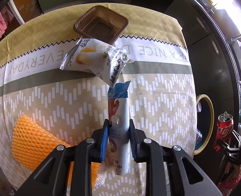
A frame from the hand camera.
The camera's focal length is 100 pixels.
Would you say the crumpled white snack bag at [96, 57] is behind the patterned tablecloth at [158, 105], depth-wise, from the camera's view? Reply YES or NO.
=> NO
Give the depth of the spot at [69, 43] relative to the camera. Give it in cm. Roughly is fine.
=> 13 cm
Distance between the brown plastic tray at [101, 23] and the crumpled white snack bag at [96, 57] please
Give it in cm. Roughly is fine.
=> 10 cm
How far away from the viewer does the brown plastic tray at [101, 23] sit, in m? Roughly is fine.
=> 0.14 m
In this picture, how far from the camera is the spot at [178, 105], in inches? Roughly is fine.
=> 7 in
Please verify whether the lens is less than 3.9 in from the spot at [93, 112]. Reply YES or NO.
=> NO
